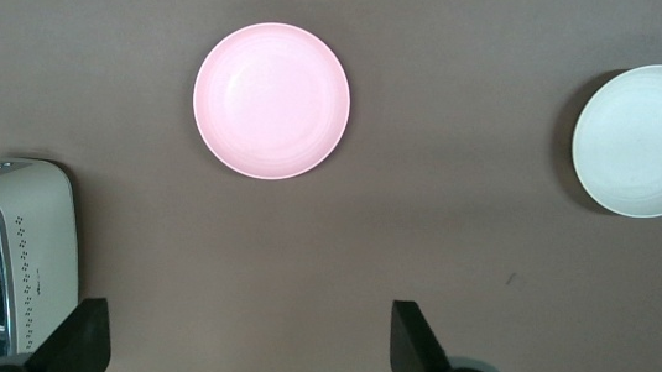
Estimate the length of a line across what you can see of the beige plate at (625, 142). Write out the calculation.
Actual size ≈ 18.1 cm
Opposite edges: (621, 73), (621, 214)
Apparent size = 214 − 73 = 141 px
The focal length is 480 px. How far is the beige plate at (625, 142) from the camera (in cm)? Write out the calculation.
Depth = focal length × actual size / apparent size = 480 × 18.1 / 141 = 61.6 cm
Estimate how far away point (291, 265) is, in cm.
67.4
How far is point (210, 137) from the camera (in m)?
0.63
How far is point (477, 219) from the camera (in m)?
0.66
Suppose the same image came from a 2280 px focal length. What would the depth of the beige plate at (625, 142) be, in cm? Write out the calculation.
Depth = focal length × actual size / apparent size = 2280 × 18.1 / 141 = 292.7 cm
